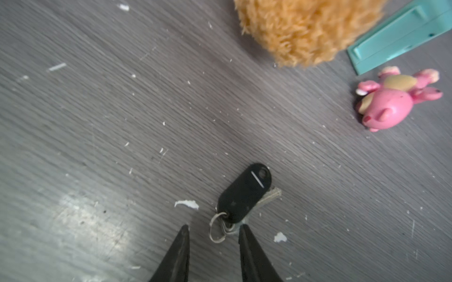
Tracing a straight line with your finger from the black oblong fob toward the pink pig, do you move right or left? Right.
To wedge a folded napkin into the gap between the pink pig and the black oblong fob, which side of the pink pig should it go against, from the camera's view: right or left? Left.
